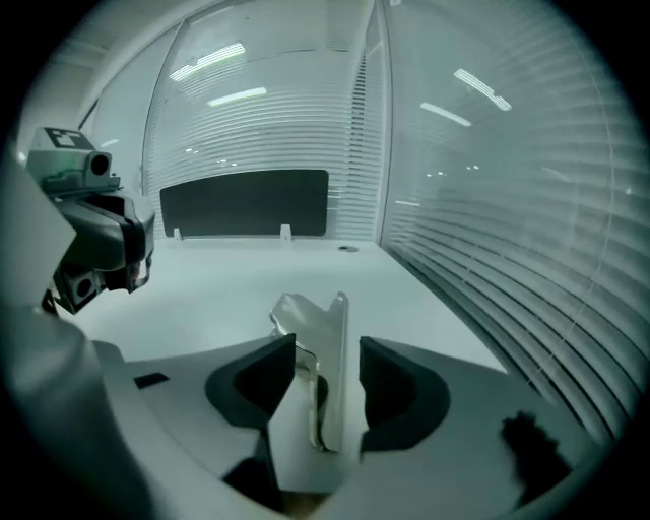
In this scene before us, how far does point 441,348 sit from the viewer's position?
0.13 meters

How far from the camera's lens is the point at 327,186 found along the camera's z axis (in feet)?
1.55

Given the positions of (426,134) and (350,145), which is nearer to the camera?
(426,134)

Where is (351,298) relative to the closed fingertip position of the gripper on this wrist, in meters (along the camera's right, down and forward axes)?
(0.047, 0.009, 0.122)

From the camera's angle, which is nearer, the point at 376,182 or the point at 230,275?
the point at 230,275

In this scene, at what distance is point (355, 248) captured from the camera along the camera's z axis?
46.9cm

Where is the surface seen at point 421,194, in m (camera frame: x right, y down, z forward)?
(0.250, -0.165, 0.345)

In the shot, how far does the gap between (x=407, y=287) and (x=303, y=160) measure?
0.50 meters

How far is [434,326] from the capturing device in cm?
16.4

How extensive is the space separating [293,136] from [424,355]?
24.72 inches

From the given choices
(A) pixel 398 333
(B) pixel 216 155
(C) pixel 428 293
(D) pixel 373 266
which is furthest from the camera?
(B) pixel 216 155

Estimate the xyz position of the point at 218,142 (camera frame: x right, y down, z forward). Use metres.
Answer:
(-0.407, -0.438, 0.431)

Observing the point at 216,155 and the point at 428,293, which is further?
the point at 216,155

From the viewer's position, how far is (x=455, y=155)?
0.707 feet

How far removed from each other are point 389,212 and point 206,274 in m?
0.56

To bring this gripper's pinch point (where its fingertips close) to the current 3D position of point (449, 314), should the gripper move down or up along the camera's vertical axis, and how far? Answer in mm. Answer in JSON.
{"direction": "down", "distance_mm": 31}

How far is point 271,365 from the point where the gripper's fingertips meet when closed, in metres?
0.04

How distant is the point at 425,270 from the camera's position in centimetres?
33.1

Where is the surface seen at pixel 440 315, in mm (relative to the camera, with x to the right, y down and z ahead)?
(164, 83, 183)

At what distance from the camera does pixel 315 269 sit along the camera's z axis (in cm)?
32.0

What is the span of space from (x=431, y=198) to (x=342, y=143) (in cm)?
34.6

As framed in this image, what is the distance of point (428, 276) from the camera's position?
31.8cm

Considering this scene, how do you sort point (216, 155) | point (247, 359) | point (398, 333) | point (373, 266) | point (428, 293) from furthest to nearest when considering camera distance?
1. point (216, 155)
2. point (373, 266)
3. point (428, 293)
4. point (398, 333)
5. point (247, 359)

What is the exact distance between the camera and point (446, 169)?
249mm

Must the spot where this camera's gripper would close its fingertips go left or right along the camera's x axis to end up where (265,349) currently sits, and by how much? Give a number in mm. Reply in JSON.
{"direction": "left", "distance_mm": 26}

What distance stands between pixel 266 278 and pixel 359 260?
21.9cm

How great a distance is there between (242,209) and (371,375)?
0.60m
